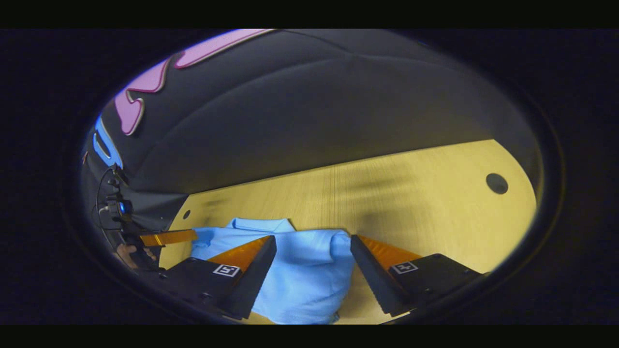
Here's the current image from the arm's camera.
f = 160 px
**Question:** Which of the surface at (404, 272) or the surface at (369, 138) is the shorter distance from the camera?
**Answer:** The surface at (404, 272).

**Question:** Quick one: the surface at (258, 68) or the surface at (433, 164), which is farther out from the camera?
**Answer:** The surface at (433, 164).

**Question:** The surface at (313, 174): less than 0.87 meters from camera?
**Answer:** Yes.

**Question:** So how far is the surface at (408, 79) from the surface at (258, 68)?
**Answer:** Roughly 0.222 meters.

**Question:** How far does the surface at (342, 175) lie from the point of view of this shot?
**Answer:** Roughly 0.319 meters.

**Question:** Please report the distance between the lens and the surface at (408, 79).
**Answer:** Roughly 0.153 meters.

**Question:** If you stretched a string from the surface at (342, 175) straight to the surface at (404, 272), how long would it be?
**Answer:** Roughly 0.267 meters.

